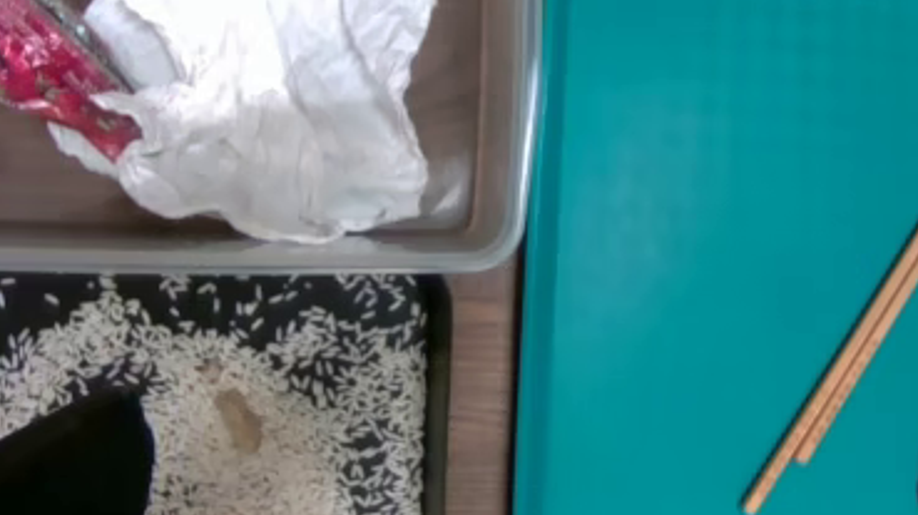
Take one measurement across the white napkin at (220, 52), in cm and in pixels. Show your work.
True size ≈ 14.6 cm
Edge pixels: (89, 23), (402, 94)
Size in the image = √((402 - 89)² + (94 - 23)²) = 321 px
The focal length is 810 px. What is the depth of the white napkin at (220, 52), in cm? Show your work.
Depth = focal length × true size / size in the image = 810 × 14.6 / 321 = 36.8 cm
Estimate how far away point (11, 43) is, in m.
0.343
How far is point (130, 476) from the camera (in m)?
0.092
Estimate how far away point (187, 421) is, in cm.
36.5
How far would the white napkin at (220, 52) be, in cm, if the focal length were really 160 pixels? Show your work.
Depth = focal length × true size / size in the image = 160 × 14.6 / 321 = 7.3 cm
